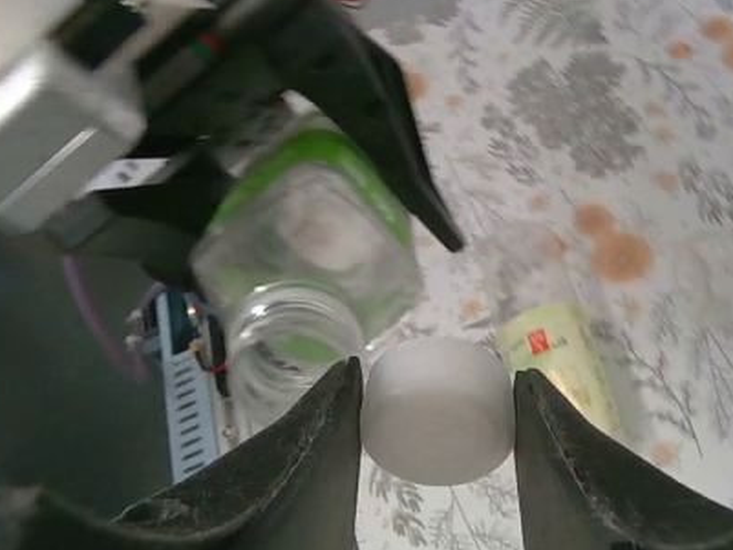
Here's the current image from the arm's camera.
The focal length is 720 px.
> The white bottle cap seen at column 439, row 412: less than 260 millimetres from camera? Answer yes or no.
Yes
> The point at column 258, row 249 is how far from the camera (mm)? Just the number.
202
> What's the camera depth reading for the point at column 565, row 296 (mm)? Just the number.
535
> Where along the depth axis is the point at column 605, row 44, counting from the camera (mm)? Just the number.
643
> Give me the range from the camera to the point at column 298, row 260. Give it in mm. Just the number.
198
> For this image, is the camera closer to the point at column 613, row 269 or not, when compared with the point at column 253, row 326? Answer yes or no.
No
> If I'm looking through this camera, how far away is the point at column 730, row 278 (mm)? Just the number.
495
